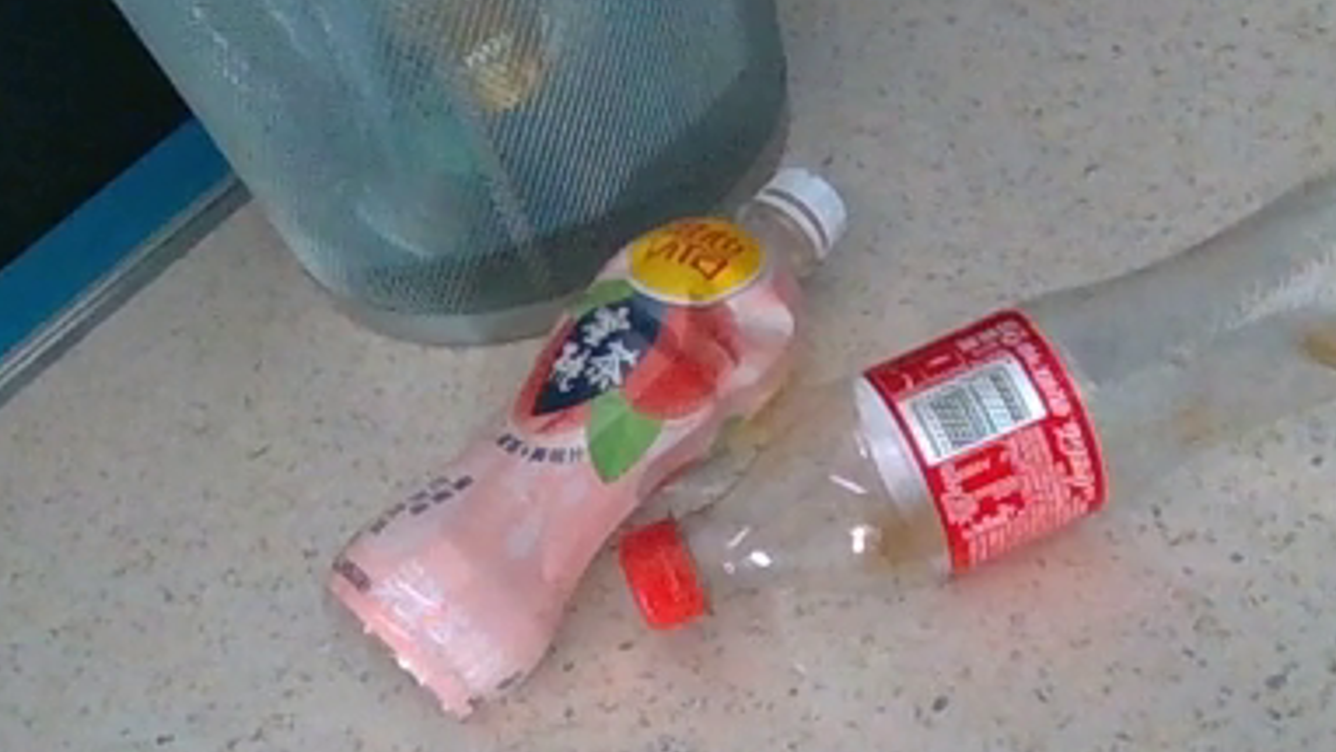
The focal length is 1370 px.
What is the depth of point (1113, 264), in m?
0.452
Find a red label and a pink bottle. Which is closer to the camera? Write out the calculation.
Red label: pixel (988, 403), depth ≈ 35.9 cm
Pink bottle: pixel (676, 344), depth ≈ 40.4 cm
Depths: 35.9 < 40.4
Closer: red label
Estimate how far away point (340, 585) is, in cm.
39.0
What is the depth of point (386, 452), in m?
0.499
